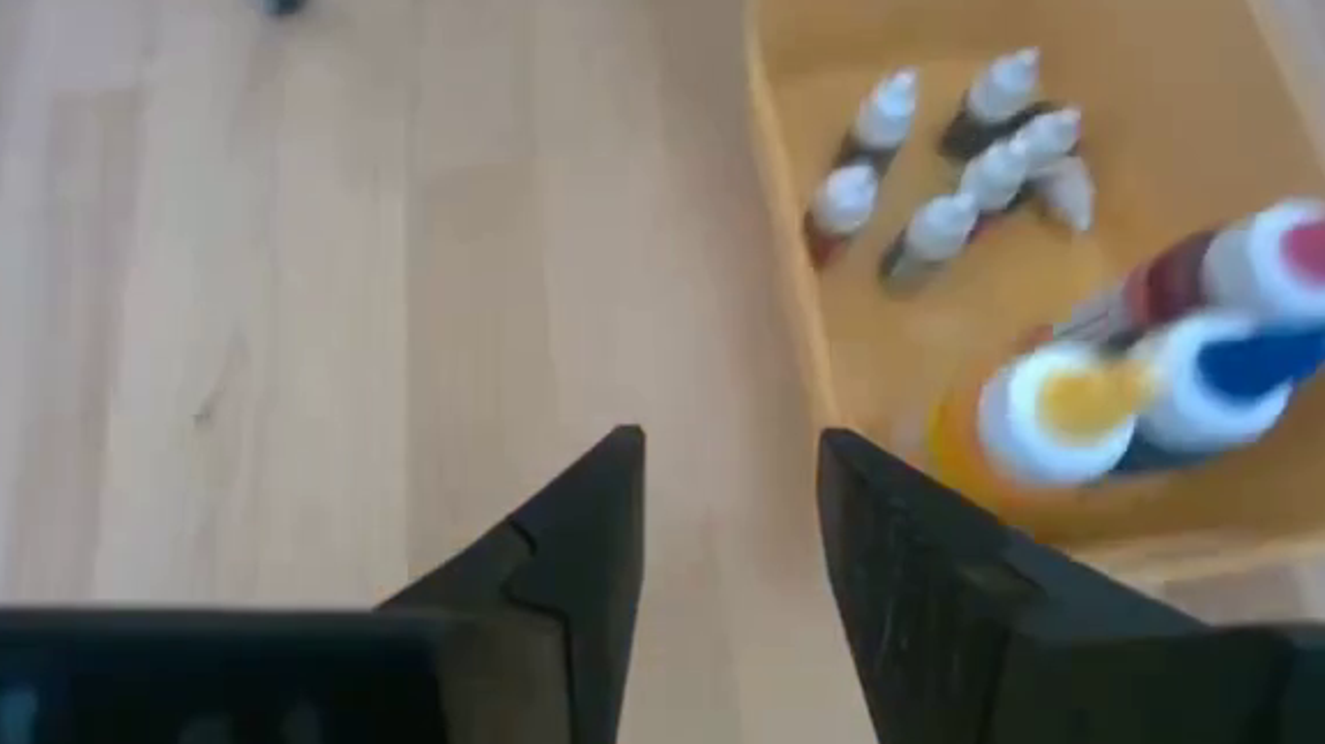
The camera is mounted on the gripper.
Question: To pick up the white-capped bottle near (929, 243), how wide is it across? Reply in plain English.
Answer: To fit around the white-capped bottle near (929, 243), the fingers should spread 0.7 inches.

